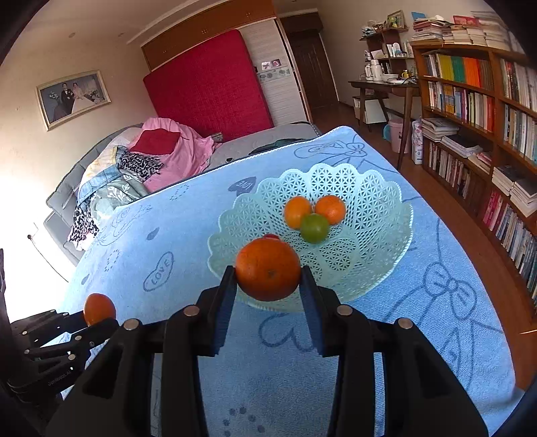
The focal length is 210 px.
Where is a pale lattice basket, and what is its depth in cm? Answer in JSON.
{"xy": [369, 201], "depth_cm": 22.9}
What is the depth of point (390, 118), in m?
2.12
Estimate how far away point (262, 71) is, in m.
2.66
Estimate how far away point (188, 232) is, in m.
0.36
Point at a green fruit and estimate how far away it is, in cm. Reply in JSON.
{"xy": [313, 228], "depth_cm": 22.1}
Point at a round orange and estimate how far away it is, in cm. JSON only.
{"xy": [264, 262], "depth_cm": 10.9}
